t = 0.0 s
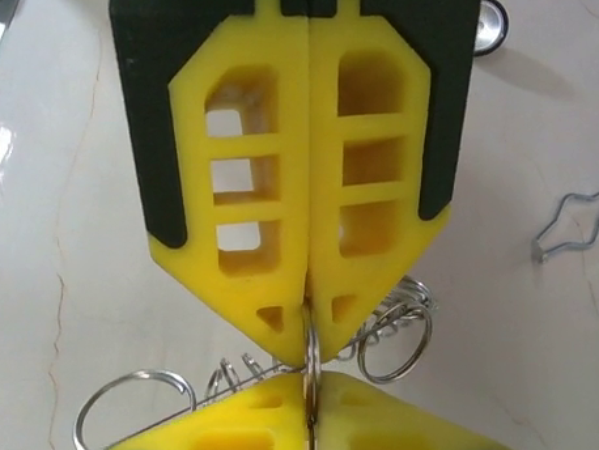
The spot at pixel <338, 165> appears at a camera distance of 8.2 centimetres.
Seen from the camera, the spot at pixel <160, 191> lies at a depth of 7.8 centimetres.
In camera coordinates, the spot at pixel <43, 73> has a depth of 29.3 centimetres.
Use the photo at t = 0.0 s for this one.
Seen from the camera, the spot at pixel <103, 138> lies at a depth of 29.4 centimetres.
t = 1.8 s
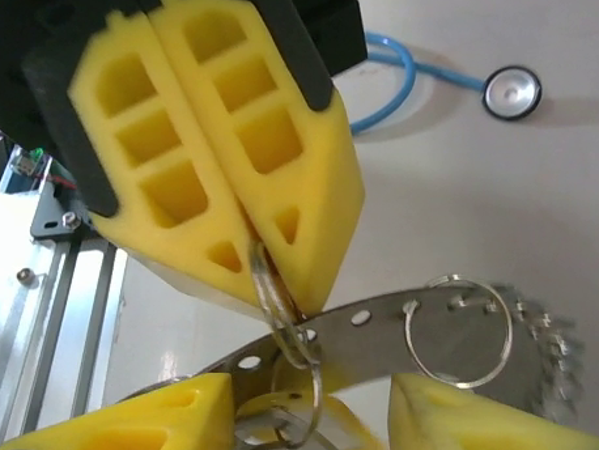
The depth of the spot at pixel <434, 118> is 42.2 centimetres.
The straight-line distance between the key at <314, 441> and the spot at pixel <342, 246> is 3.8 centimetres.
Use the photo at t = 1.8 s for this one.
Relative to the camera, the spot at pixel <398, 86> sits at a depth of 44.8 centimetres.
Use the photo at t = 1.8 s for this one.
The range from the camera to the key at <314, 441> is 10.0 centimetres.
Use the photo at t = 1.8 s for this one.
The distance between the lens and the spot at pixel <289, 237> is 9.4 centimetres.
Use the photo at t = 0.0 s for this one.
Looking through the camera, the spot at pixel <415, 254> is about 9.3 centimetres away.
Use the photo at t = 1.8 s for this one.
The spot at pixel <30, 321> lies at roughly 35.2 centimetres from the camera.
